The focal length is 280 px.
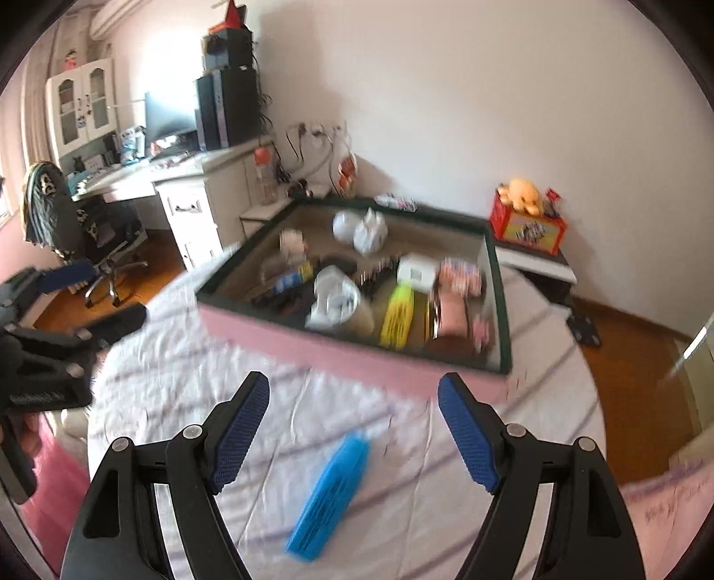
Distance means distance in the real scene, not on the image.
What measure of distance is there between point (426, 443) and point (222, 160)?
3.656 feet

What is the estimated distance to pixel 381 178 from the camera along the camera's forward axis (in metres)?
1.230

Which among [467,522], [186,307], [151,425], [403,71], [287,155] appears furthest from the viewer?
[287,155]

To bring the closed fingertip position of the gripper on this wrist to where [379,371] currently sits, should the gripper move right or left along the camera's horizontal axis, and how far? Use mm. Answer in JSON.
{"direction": "right", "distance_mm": 20}

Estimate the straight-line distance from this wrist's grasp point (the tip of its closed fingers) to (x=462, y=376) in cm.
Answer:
9.9

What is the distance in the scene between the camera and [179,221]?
0.981m

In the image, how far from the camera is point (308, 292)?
28.7 cm

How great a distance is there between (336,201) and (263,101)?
3.877 feet

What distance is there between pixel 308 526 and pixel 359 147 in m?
1.347

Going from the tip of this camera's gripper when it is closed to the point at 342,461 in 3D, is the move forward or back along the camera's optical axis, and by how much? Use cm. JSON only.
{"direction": "forward", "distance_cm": 4.0}

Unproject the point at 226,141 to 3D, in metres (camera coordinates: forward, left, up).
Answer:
(0.912, 0.521, 0.685)

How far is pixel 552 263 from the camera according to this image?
37.11 inches

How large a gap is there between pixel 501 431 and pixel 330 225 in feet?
1.231

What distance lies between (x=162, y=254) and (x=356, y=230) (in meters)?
1.978

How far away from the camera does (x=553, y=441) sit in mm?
174

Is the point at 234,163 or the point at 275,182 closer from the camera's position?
the point at 234,163

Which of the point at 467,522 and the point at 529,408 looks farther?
the point at 529,408

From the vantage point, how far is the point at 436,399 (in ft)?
0.706

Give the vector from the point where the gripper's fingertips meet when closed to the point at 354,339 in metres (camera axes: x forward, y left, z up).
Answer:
(0.068, -0.001, 0.012)

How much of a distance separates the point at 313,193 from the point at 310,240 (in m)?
0.952

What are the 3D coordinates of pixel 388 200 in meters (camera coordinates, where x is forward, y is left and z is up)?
(1.220, -0.170, 0.490)

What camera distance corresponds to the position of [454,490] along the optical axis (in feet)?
0.524

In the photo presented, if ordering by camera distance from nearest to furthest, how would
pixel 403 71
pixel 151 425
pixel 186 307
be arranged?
pixel 151 425
pixel 186 307
pixel 403 71

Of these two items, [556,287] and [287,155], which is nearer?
[556,287]

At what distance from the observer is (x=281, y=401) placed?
0.713ft

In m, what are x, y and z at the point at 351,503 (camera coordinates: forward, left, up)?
(0.157, 0.000, -0.140)

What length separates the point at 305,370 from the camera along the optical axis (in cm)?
24.0
